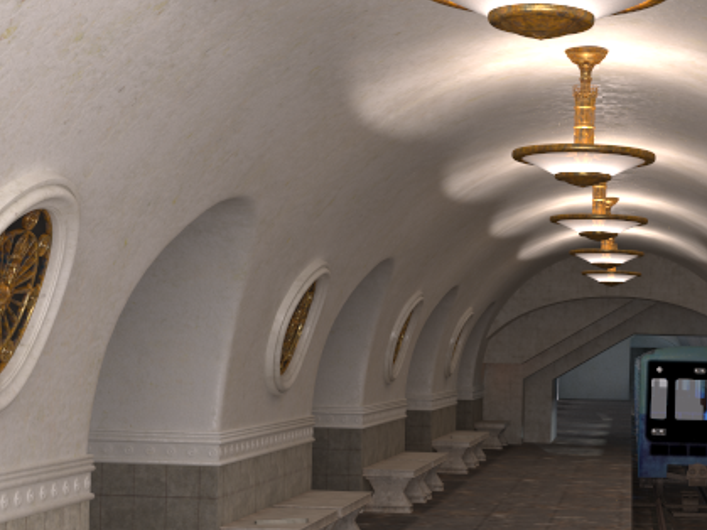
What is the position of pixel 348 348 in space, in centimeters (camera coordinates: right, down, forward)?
(-5, 96, 1735)

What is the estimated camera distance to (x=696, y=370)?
26506mm

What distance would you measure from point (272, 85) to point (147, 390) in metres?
3.62

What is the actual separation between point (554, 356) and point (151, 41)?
24.7 metres

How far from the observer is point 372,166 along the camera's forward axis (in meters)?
12.1

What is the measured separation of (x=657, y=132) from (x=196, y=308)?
16.0ft

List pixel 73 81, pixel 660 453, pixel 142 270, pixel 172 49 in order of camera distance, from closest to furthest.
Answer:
1. pixel 73 81
2. pixel 172 49
3. pixel 142 270
4. pixel 660 453

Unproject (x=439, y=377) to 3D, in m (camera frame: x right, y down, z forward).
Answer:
(1.38, 1.80, 23.97)

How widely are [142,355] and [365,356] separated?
6025 millimetres

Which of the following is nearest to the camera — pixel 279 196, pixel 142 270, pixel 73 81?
pixel 73 81

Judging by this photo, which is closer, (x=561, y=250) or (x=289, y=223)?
(x=289, y=223)

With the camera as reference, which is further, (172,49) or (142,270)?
(142,270)

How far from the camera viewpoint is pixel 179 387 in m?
11.5

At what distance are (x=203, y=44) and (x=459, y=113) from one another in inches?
188

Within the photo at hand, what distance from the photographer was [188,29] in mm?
7223

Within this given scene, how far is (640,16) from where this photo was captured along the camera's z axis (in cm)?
927

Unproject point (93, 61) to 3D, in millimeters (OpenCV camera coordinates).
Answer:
(-1111, -875, 6764)

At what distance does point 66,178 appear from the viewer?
7.35m

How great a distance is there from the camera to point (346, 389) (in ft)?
57.0

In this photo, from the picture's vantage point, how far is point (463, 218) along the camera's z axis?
1741 centimetres

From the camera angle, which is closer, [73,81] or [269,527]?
[73,81]

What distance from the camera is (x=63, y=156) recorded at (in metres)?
7.18

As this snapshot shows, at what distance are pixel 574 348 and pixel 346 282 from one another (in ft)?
56.0
